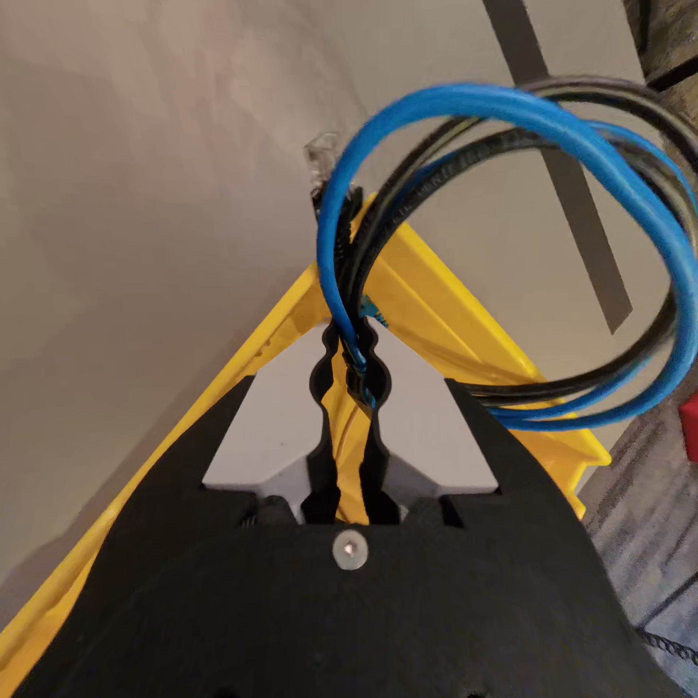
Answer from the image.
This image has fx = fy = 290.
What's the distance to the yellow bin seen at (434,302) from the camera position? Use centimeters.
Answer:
It's about 15.0 centimeters away.
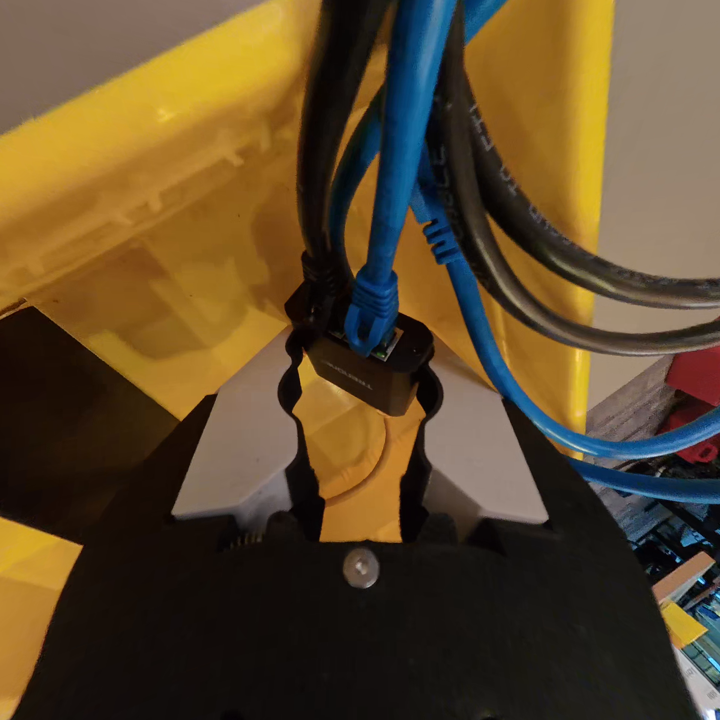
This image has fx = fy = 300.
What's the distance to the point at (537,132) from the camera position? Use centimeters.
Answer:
It's about 6.5 centimeters away.
